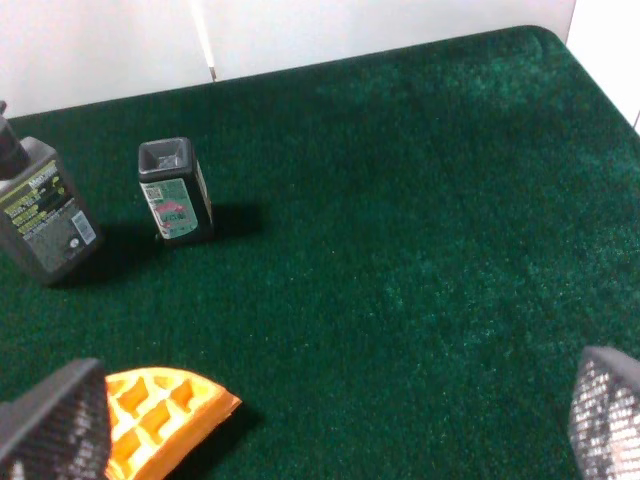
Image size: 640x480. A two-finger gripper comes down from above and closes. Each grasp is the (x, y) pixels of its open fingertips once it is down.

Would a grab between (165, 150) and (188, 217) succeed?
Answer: Yes

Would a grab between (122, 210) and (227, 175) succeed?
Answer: Yes

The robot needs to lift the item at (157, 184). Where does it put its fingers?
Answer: [[136, 189], [213, 175]]

